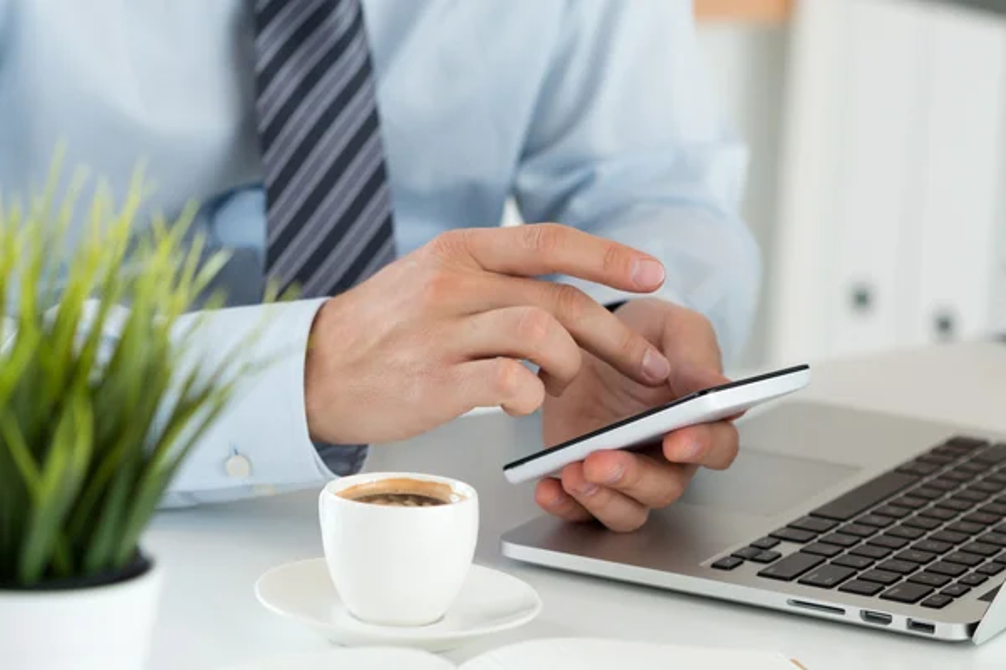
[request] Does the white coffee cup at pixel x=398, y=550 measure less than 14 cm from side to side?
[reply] Yes
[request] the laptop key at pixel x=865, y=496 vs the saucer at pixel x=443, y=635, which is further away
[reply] That would be the laptop key.
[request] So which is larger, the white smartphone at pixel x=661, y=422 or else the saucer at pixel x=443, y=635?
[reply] That's the white smartphone.
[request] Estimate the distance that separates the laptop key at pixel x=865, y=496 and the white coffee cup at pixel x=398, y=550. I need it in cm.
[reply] The distance is about 29.8 cm.
